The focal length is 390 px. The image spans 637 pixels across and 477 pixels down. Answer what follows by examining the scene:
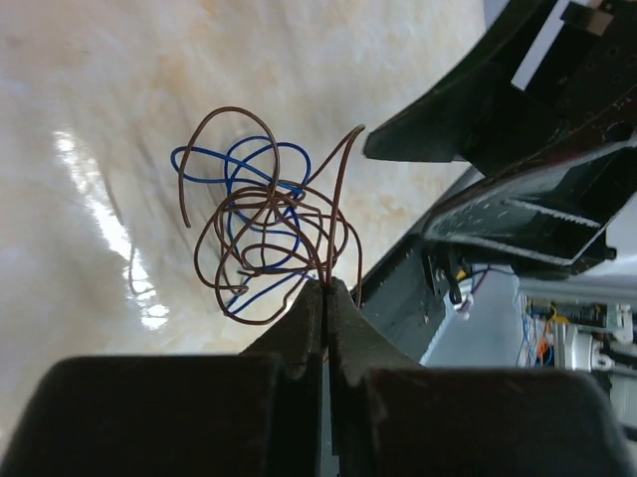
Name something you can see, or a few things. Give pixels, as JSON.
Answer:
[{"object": "cables", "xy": [261, 231]}]

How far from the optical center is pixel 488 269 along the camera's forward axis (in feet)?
1.816

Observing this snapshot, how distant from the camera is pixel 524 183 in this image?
0.155 metres

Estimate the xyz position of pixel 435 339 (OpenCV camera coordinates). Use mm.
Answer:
(128, 115, 444)

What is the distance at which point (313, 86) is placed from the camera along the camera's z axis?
0.265m

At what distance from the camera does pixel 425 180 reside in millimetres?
421

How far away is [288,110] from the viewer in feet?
0.811

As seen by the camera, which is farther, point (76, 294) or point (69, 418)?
point (76, 294)

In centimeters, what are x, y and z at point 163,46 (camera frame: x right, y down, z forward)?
(-7.4, -9.0, 17.9)

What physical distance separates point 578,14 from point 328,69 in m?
0.152

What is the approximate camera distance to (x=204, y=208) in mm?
200

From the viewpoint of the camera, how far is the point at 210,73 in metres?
0.200

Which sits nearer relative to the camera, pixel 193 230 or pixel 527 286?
pixel 193 230

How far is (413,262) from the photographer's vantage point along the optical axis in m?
0.397

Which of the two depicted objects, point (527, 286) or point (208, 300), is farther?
point (527, 286)

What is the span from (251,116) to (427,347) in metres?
0.319

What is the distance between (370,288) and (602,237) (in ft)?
0.767

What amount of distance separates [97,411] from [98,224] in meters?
0.150
